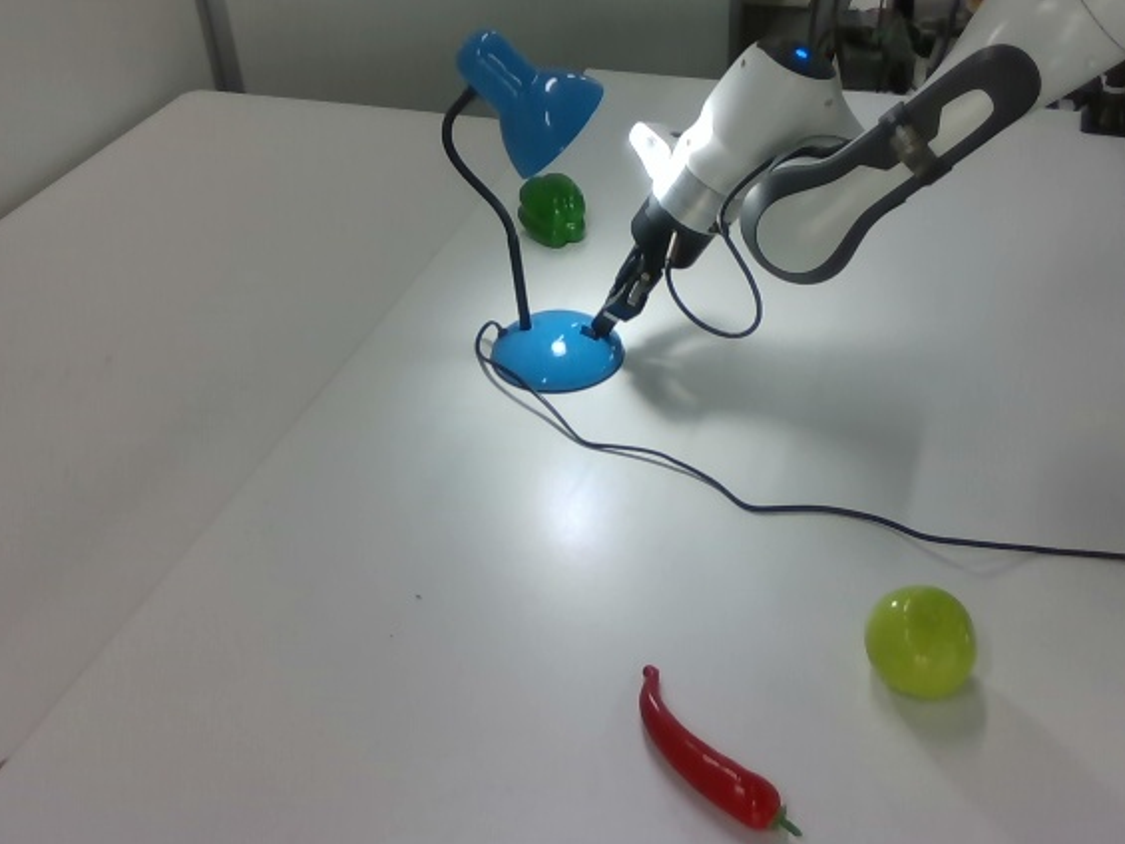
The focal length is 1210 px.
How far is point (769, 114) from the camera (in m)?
1.025
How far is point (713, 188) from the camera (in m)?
1.084
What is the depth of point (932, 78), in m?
0.924
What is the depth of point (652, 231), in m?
1.136
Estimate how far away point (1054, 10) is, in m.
0.886
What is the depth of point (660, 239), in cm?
113.5
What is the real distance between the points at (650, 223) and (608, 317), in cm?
13.3
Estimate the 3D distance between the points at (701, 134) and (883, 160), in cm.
18.9
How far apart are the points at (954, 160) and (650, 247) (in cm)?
31.1
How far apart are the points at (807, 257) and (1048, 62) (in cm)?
22.7
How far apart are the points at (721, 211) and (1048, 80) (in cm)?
30.2
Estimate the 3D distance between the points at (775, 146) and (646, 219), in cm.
14.9
